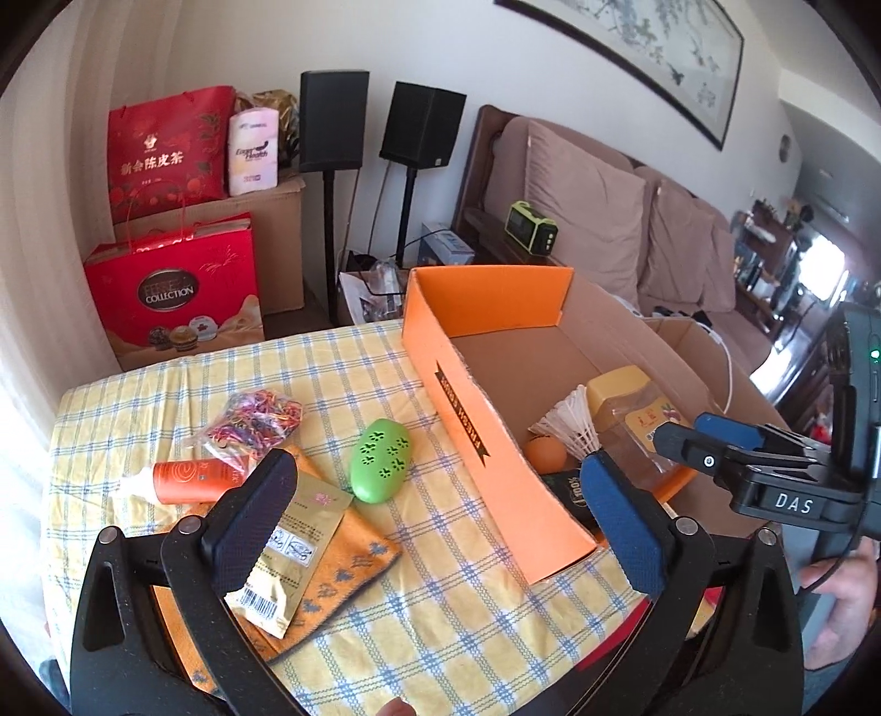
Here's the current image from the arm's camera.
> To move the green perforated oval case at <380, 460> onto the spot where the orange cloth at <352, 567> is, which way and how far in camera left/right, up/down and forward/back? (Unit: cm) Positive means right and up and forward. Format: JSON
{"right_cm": -1.3, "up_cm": -6.0, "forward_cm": -5.7}
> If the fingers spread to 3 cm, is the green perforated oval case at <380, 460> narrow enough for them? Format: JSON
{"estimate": false}
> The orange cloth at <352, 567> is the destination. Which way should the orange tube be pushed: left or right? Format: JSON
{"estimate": "right"}
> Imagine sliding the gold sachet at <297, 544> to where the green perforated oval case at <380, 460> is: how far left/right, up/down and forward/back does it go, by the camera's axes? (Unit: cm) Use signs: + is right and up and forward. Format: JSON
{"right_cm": 5.2, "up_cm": 5.0, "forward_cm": 5.3}
